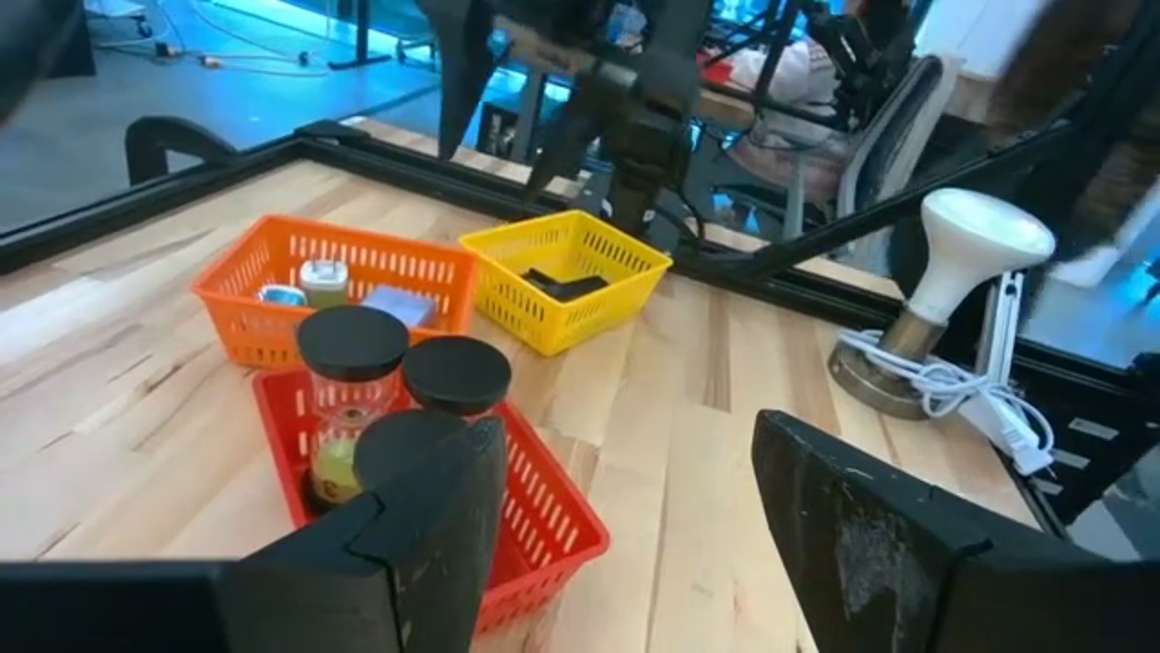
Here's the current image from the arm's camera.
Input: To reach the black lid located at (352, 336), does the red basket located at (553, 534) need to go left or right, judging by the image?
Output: left
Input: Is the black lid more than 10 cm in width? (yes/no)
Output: no
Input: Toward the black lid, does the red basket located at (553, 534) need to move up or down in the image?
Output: up
